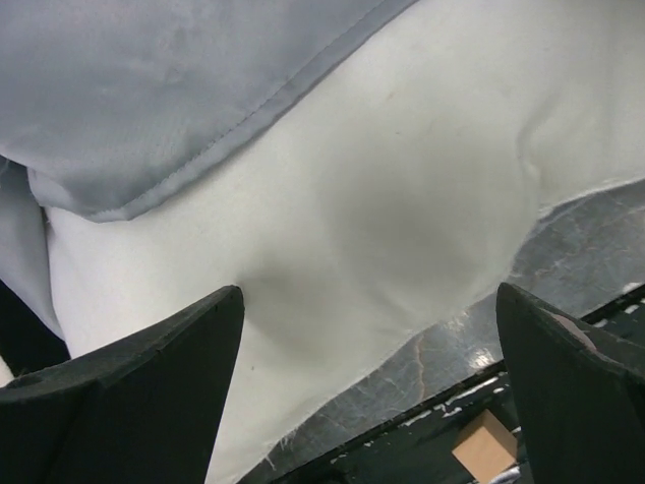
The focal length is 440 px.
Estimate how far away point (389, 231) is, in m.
0.143
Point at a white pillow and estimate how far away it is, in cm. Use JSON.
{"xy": [517, 102], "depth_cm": 12.8}
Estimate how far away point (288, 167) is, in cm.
13.9
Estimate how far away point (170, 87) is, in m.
0.138
